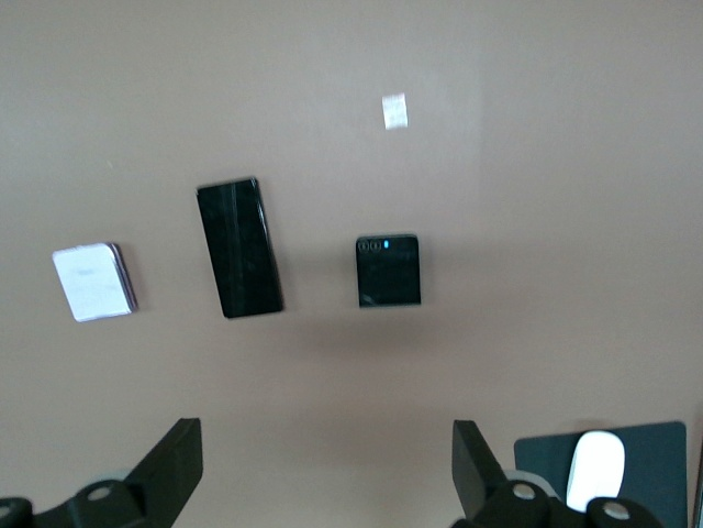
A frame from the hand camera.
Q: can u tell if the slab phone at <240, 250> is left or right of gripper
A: Relative to my fingers, the slab phone at <240, 250> is on my left.
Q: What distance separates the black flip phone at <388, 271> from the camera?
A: The black flip phone at <388, 271> is at a depth of 47.9 cm.
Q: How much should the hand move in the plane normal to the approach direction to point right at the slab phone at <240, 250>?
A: The sideways and vertical offset from the gripper's axis to the slab phone at <240, 250> is 12.2 cm to the left and 5.5 cm up.
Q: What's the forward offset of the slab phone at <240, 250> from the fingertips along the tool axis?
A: The gripper's remaining advance to be level with the slab phone at <240, 250> is 33.0 cm.
